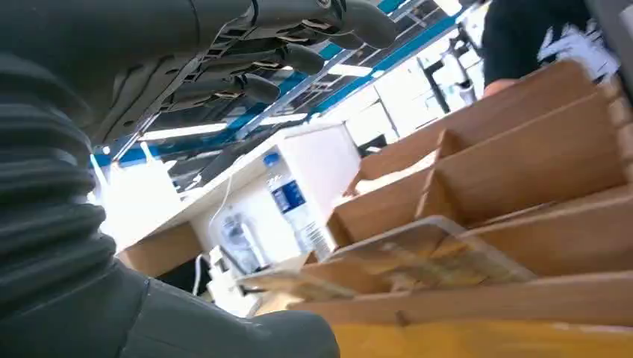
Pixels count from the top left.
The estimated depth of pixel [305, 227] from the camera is 22 inches.
